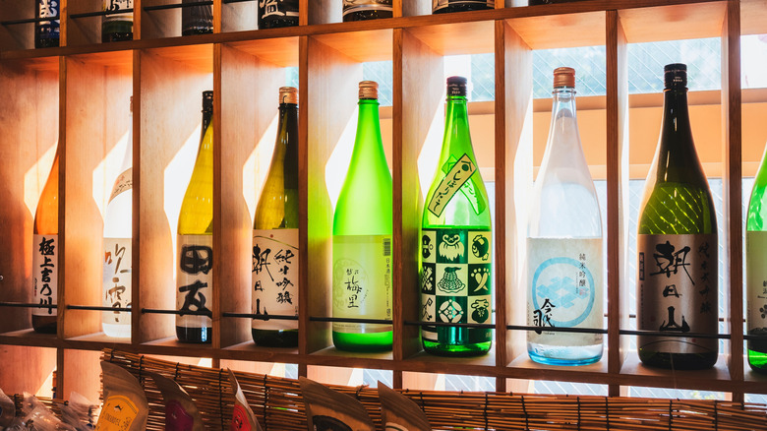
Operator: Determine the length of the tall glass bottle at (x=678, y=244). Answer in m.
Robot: 0.39 metres
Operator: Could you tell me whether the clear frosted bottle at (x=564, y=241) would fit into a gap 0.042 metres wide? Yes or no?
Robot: no
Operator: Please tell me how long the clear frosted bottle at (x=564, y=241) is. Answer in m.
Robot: 0.39 metres
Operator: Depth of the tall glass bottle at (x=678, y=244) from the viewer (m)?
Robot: 1.31 metres
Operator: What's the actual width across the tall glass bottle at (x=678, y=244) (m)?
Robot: 0.10 metres
